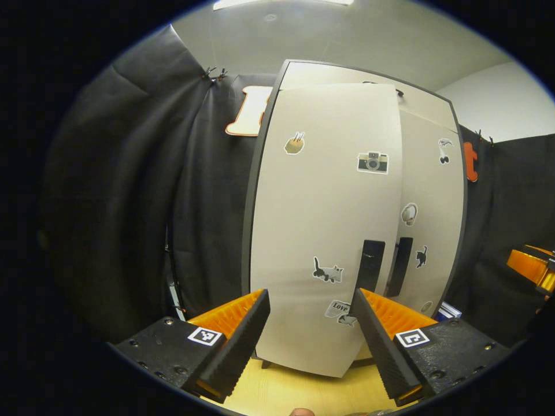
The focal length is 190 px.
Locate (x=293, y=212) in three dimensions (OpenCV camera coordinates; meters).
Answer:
(0.028, 0.010, 0.316)

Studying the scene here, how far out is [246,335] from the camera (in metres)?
0.082

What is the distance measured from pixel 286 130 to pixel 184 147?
0.567 m

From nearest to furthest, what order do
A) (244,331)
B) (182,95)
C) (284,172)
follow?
(244,331), (284,172), (182,95)

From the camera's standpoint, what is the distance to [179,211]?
0.707 m

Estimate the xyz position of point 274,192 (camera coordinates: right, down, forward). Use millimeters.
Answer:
(-6, -33, 334)

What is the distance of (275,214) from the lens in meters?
0.331

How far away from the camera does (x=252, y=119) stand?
703mm

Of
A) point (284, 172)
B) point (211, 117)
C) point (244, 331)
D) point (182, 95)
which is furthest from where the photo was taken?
point (211, 117)

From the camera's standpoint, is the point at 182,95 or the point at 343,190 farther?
the point at 182,95

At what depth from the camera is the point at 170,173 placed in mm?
642

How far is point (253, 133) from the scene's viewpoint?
2.299 feet

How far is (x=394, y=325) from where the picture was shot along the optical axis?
0.068 metres

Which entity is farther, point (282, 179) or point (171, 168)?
point (171, 168)

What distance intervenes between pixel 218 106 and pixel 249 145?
33.2cm

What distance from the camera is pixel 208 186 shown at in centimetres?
72.7

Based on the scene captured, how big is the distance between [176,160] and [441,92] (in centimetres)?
99.7

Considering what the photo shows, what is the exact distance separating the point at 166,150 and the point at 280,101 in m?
0.497

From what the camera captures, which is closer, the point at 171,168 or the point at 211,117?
the point at 171,168

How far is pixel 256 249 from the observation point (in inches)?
13.42

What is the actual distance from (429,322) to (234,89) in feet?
3.511

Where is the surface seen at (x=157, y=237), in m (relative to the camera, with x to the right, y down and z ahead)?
(-0.470, 0.123, 0.598)

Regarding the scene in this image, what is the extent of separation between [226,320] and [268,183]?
0.282 metres
